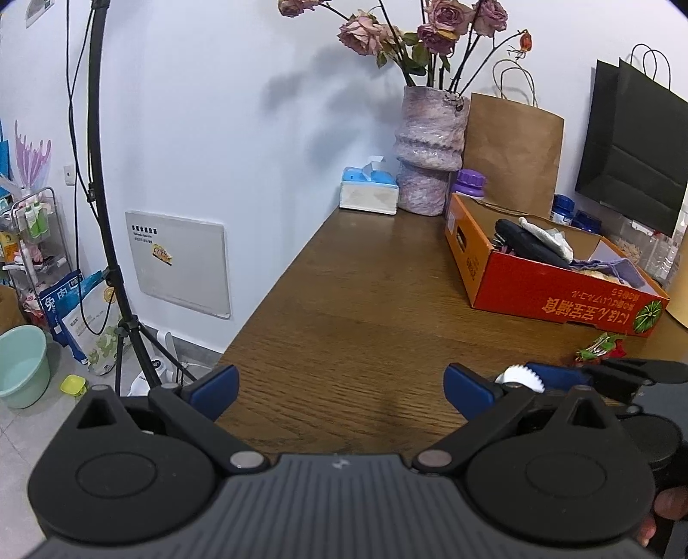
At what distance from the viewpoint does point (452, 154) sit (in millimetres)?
516

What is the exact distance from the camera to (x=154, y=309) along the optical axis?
109.4cm

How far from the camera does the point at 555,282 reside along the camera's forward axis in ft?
0.958

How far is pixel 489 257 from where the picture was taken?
0.294 meters

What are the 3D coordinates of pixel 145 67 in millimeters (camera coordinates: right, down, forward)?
(-559, -626, 625)

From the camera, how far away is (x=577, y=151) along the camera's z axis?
0.522 metres

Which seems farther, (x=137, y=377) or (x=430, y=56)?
(x=137, y=377)

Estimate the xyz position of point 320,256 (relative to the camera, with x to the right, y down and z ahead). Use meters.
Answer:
(-0.027, -0.037, 0.395)

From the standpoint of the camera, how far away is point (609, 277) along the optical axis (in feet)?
1.086

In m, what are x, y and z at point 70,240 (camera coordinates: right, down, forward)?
(-1.214, -0.207, 1.043)

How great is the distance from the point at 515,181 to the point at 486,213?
0.133m

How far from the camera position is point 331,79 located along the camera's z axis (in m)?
0.590

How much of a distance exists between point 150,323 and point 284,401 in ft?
3.916

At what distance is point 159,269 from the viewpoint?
3.177ft

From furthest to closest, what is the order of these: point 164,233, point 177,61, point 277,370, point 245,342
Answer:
point 164,233 → point 177,61 → point 245,342 → point 277,370

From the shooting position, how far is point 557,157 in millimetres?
499

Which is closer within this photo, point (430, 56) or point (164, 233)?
point (430, 56)

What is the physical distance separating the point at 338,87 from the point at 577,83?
1.756 feet

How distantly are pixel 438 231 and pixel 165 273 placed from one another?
0.883 m

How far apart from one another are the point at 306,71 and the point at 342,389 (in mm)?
661

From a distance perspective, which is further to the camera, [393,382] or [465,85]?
[465,85]

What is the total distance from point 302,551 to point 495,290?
323 millimetres

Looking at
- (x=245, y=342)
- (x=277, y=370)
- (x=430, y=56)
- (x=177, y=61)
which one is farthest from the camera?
(x=177, y=61)
